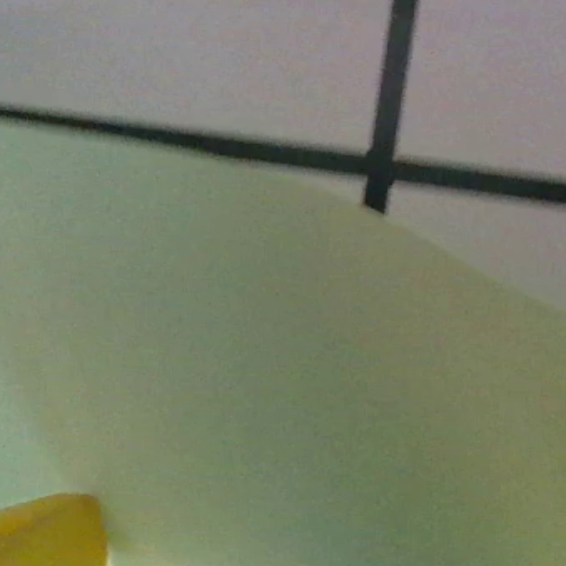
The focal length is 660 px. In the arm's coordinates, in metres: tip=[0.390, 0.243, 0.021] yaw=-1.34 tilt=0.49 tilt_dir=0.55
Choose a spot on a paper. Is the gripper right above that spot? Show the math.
Paper: at (361, 458)
Spot straight below the gripper: (390, 506)
Offset right in the picture ≈ -0.004 m
Offset up in the picture ≈ 0.008 m
Picture right, in the arm's axes = (cos(yaw), sin(yaw)) = (cos(-1.34), sin(-1.34)) = (0.229, -0.973)
Picture up, in the arm's axes = (-sin(yaw), cos(yaw)) = (0.973, 0.229)
Move = offset right × picture right + offset up × picture up = -0.004 × (0.229, -0.973) + 0.008 × (0.973, 0.229) = (0.007, 0.006) m
Goal = tip + move = (0.390, 0.243) + (0.007, 0.006) = (0.397, 0.249) m
Length of the move = √(0.007² + 0.006²) = 0.009 m
Lined up (within 0.02 m)? 0.009 < 0.02, so yes
